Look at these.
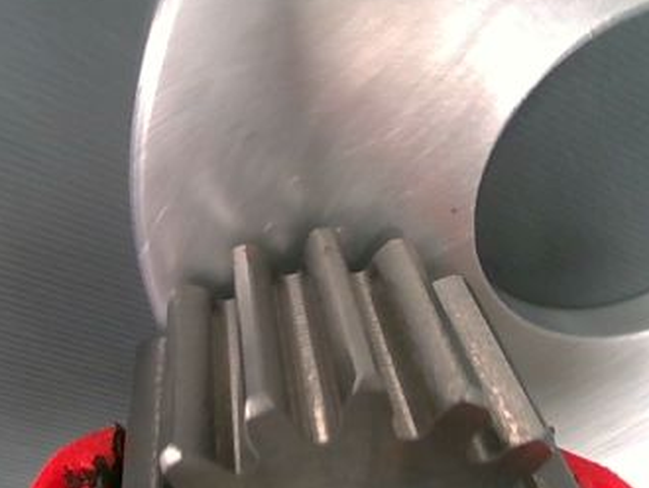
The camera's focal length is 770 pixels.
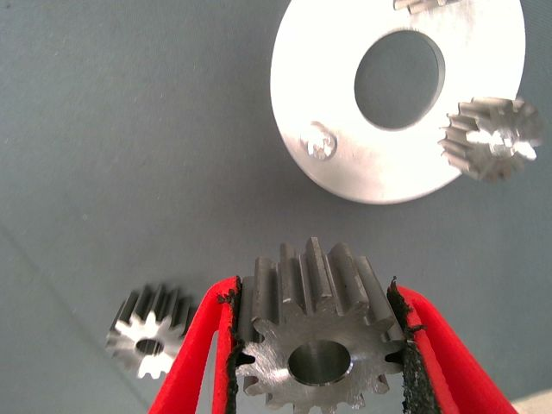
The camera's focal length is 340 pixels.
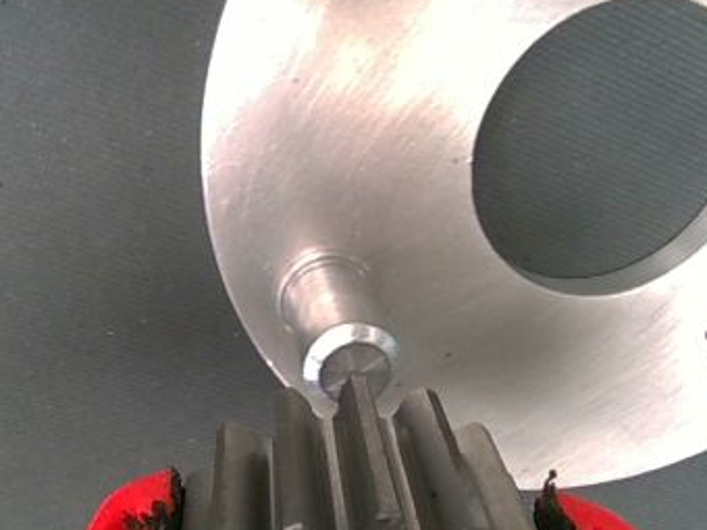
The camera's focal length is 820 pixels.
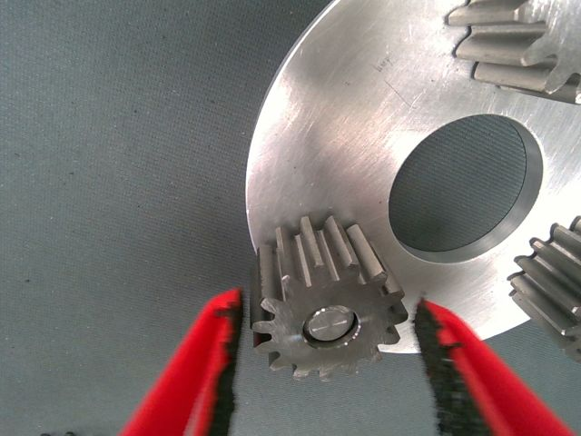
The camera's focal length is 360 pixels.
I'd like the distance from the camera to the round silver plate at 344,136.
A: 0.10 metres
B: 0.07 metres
A
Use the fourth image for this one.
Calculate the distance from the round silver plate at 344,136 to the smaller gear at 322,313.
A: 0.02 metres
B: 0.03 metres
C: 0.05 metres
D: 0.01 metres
C
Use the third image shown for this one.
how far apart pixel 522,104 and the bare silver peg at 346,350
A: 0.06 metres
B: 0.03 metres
A
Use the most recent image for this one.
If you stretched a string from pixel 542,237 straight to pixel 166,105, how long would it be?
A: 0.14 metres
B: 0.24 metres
A
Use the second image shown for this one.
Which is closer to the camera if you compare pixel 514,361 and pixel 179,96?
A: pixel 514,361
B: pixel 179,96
B
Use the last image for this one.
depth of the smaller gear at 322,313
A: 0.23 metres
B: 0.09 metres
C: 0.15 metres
B
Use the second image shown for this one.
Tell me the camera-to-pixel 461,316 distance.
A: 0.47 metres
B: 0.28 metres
B
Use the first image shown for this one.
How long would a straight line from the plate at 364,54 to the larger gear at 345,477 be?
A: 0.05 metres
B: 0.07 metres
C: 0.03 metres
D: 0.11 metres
A
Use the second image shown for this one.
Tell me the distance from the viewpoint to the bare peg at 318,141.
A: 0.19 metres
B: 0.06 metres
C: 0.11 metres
A
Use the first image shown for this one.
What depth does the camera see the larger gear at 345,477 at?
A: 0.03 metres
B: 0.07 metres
B
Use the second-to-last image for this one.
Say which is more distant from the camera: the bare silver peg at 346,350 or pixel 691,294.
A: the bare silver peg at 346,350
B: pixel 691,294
B
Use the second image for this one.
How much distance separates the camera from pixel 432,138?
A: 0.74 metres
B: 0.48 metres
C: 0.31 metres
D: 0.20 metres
D
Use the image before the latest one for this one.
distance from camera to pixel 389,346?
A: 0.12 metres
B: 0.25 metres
A
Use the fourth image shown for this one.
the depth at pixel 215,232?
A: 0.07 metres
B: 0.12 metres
B
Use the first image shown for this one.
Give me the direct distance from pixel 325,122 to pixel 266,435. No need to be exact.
0.04 metres
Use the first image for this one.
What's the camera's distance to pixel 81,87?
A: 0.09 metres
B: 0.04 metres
A
